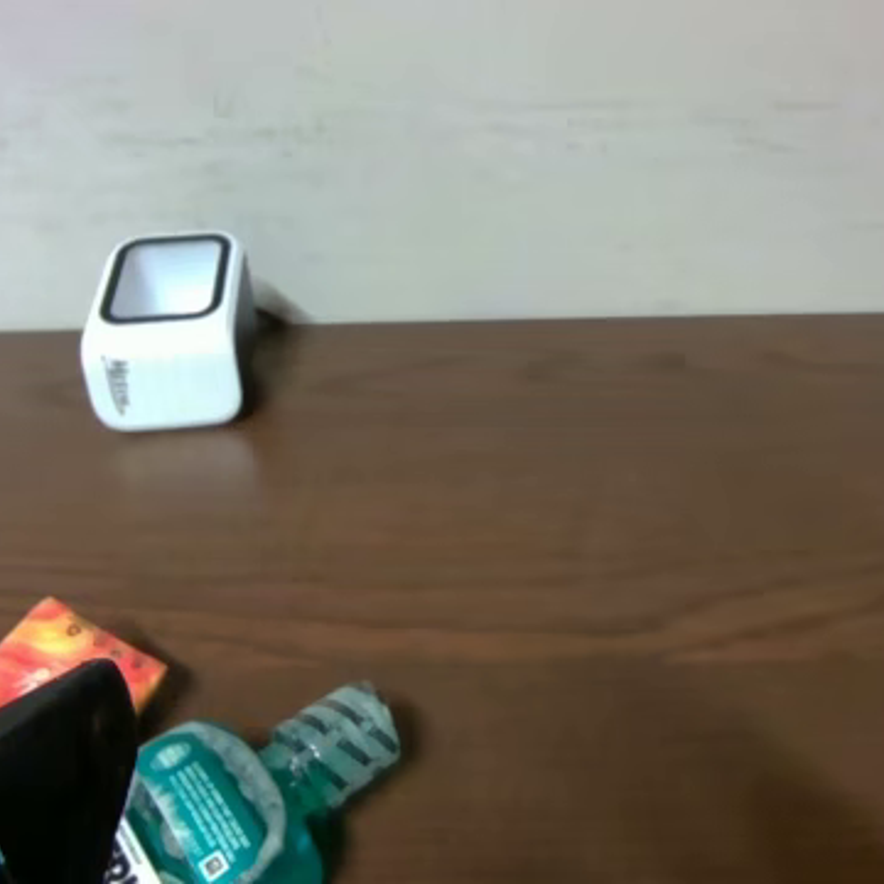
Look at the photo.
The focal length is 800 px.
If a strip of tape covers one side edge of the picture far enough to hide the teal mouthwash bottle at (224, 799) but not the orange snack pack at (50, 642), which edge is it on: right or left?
right
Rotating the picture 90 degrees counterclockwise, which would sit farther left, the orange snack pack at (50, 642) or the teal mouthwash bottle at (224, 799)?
the orange snack pack
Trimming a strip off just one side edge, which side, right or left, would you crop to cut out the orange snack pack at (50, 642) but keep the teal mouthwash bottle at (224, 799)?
left
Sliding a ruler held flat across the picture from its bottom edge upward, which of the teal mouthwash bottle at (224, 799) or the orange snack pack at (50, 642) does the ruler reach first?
the teal mouthwash bottle
